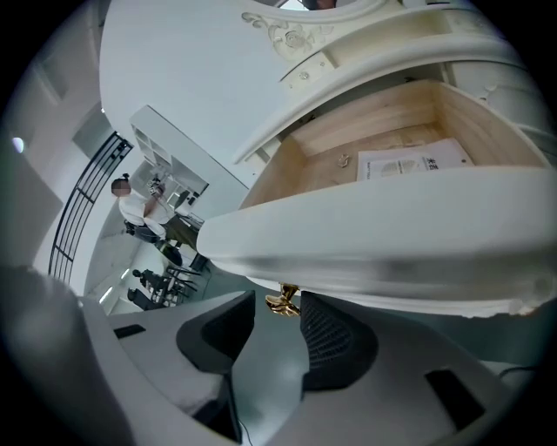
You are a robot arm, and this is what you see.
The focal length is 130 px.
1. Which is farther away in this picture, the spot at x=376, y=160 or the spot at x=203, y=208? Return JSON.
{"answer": "spot at x=203, y=208"}
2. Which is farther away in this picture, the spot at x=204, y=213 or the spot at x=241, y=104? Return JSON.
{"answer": "spot at x=204, y=213"}
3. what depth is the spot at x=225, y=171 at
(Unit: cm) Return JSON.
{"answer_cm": 132.6}
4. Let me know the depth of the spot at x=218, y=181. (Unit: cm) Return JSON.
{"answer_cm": 128.3}
